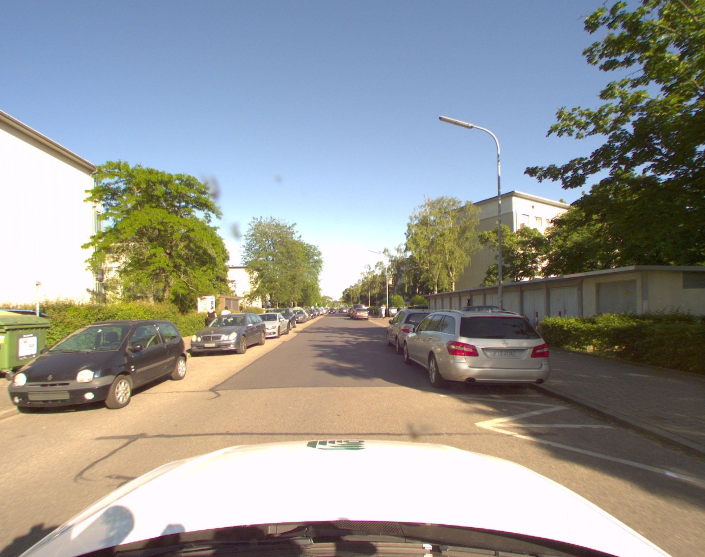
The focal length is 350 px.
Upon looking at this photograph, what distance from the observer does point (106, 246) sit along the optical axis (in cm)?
1990

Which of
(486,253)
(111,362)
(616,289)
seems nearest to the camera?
(111,362)

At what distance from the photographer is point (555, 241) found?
33.5m

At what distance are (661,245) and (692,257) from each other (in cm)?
531

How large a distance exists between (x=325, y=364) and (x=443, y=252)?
4329cm

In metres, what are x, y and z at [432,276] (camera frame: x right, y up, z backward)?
(10.97, 0.13, -50.48)

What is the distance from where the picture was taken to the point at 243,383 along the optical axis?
23.2ft

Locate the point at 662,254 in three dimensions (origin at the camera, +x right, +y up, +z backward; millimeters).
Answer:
(18234, 1322, -22313)

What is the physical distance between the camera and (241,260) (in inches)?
2595

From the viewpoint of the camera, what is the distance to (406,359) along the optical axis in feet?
31.3

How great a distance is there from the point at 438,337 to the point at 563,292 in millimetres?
15425

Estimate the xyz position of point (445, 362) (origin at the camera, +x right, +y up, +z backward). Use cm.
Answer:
(160, -147, -622)

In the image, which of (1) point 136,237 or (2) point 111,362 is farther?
(1) point 136,237

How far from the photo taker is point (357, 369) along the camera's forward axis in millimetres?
8704

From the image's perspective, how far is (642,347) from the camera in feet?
27.2

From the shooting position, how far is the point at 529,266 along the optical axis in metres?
35.2

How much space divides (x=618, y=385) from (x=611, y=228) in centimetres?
720

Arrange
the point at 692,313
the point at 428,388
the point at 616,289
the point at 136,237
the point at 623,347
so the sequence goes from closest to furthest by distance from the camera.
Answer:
the point at 428,388
the point at 623,347
the point at 692,313
the point at 616,289
the point at 136,237

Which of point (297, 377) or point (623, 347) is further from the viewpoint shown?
point (623, 347)

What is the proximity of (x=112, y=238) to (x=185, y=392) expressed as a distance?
18354mm

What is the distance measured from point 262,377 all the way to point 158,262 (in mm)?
15779

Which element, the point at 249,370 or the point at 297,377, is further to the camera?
the point at 249,370

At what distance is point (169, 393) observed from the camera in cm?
630
